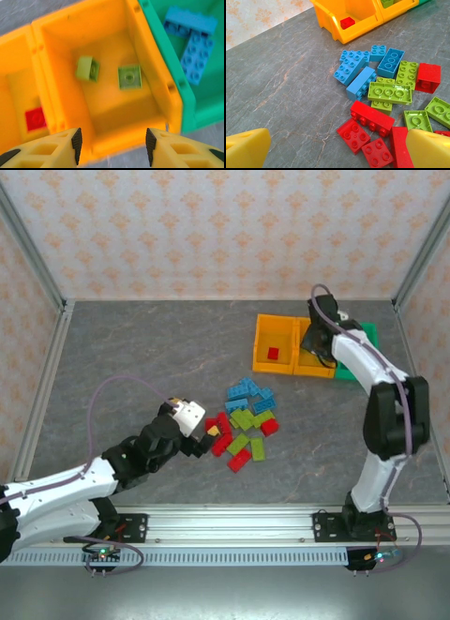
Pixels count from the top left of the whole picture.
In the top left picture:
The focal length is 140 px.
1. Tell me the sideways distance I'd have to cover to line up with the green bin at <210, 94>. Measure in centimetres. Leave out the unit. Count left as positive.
-13.6
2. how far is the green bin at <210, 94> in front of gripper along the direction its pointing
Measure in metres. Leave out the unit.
0.096
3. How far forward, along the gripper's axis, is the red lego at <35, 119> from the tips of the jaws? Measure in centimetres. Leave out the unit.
8.5
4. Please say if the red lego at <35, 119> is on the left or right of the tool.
left
